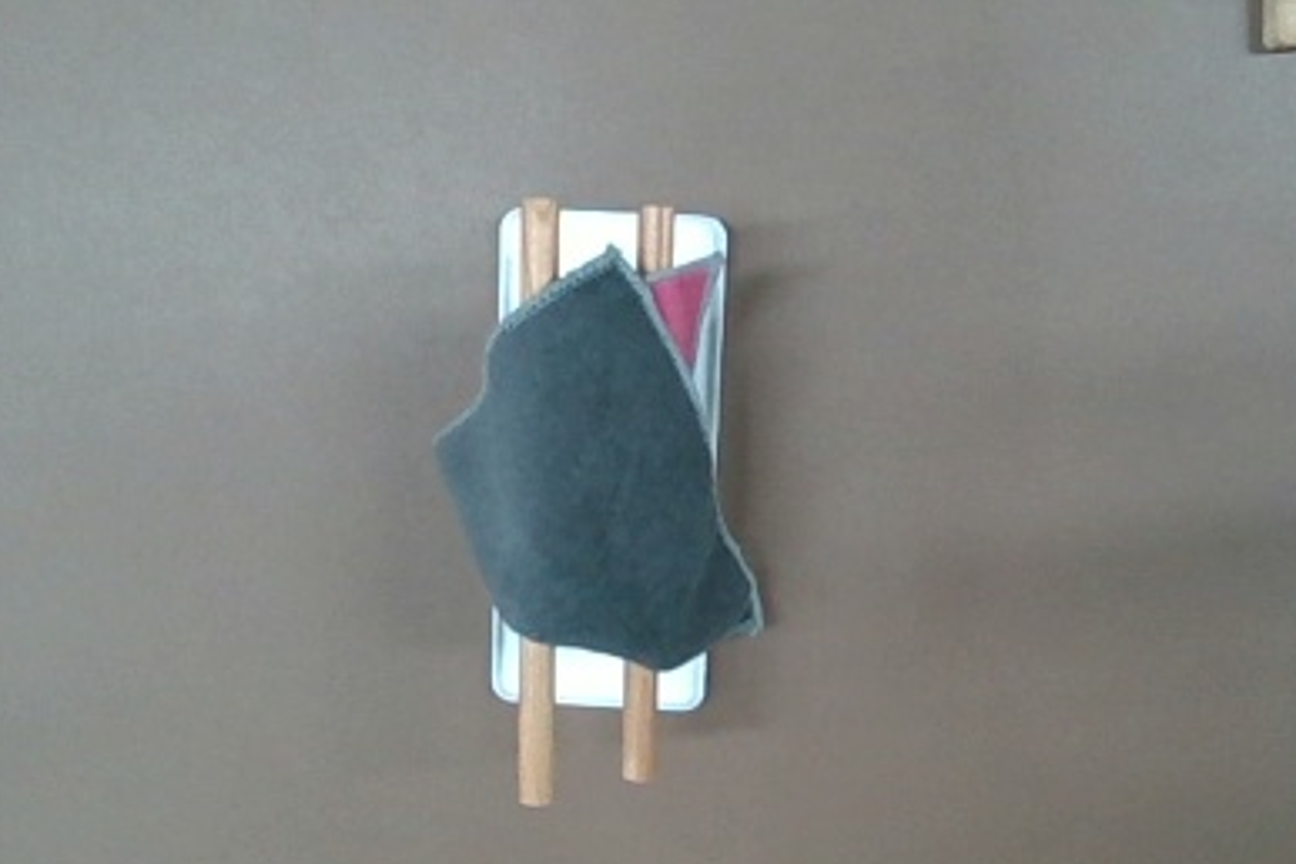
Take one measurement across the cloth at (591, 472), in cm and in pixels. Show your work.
True size ≈ 14.9 cm
Edge pixels: (568, 277), (613, 653)
Size in pixels = √((613 − 568)² + (653 − 277)²) = 379 px
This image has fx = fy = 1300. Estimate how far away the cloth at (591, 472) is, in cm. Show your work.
Depth = focal length × true size ÷ size in pixels = 1300 × 14.9 ÷ 379 = 51.1 cm
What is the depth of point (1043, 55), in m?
0.596
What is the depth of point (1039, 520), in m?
0.634
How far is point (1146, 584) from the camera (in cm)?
63.8
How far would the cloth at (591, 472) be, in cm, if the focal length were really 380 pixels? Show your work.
Depth = focal length × true size ÷ size in pixels = 380 × 14.9 ÷ 379 = 14.9 cm
